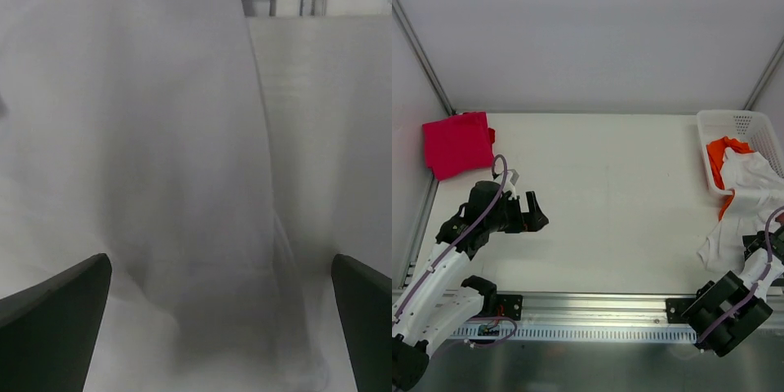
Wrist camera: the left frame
- Is the white shirt near (102, 176) inside 3 cm of the manipulator's finger tips? True or false?
- false
